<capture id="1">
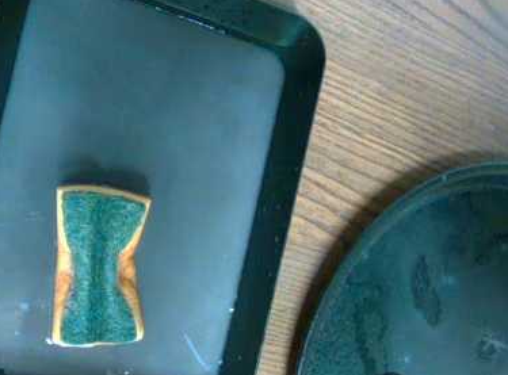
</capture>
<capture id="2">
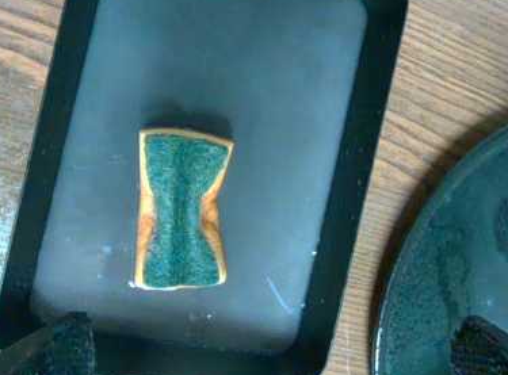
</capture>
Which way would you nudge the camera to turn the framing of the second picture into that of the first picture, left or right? Right.
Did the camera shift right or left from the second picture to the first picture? Right.
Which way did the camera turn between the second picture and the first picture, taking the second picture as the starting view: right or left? Right.
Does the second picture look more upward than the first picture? No.
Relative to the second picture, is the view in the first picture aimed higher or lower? Higher.
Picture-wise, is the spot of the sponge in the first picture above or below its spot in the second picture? Below.
